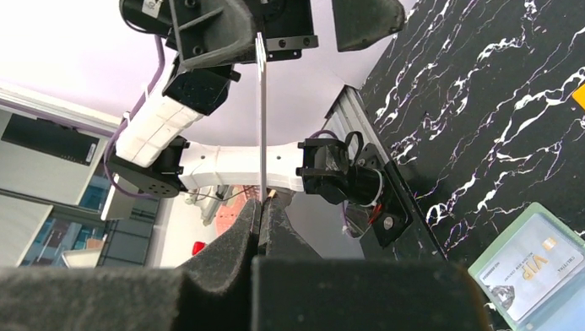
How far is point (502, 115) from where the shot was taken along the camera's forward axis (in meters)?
0.438

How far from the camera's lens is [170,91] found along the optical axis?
0.391 m

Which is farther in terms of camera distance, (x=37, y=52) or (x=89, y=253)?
(x=89, y=253)

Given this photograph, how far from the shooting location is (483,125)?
45.9 cm

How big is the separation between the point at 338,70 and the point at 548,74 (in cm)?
46.1

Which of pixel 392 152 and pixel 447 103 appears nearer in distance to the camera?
pixel 447 103

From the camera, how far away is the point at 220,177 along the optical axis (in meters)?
0.557

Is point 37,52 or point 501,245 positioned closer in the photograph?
point 501,245

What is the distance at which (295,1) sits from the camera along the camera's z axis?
0.271 m

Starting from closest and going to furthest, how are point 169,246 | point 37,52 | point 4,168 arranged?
point 37,52 → point 169,246 → point 4,168

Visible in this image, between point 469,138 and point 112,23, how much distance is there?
641mm

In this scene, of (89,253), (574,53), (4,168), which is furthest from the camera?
(4,168)

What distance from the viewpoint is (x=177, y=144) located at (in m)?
0.570

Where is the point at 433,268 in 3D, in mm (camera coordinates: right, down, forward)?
(13, 9, 33)

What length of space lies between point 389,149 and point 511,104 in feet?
0.717

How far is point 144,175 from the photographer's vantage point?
0.529 m

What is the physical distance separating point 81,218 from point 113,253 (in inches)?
28.88

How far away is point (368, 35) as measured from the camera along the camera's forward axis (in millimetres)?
227

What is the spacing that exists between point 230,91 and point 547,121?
598 millimetres

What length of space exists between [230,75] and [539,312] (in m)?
0.357

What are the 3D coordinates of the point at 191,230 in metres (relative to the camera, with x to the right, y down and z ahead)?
(-0.696, 0.447, 2.492)

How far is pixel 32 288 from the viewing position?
0.102 feet

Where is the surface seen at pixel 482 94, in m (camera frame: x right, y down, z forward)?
(0.244, -0.091, 0.474)
